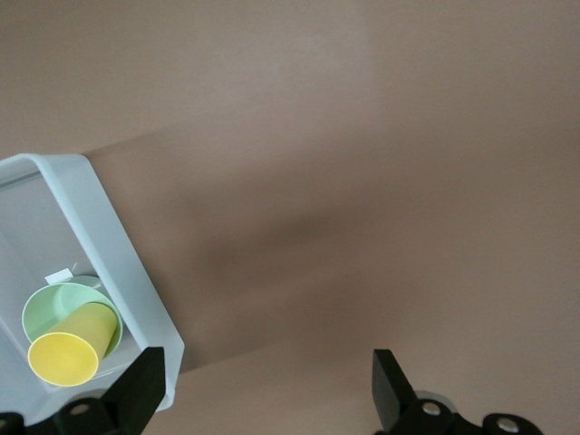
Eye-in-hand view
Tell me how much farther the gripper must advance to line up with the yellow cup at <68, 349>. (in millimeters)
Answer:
approx. 201 mm
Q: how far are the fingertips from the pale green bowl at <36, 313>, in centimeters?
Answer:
approx. 43 cm
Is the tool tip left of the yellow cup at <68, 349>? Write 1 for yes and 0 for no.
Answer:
0
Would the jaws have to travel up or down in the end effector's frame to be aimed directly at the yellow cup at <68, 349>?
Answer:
down
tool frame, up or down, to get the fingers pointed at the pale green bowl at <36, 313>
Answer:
down
